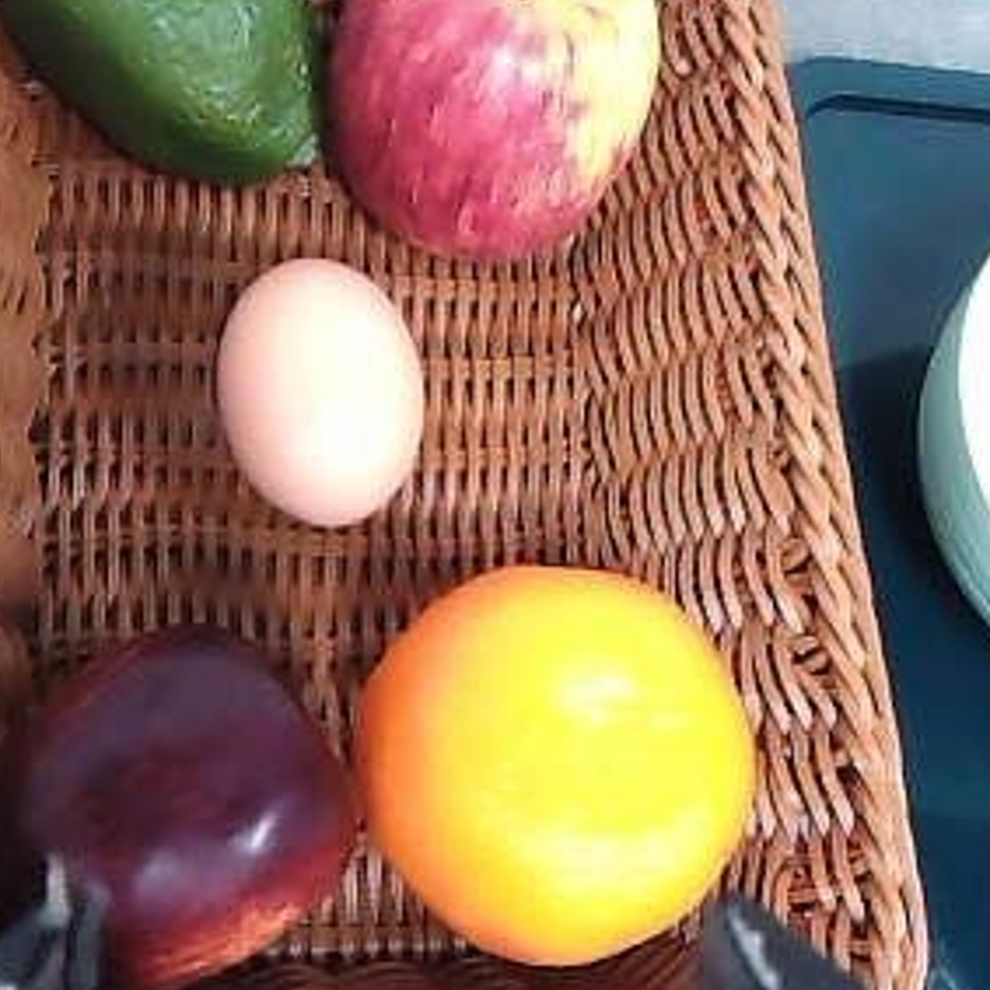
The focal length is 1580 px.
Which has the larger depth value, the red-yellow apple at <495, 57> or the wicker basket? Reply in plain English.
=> The more distant is the wicker basket.
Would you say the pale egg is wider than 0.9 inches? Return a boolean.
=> True
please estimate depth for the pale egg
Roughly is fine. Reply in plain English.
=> Depth: 13 inches.
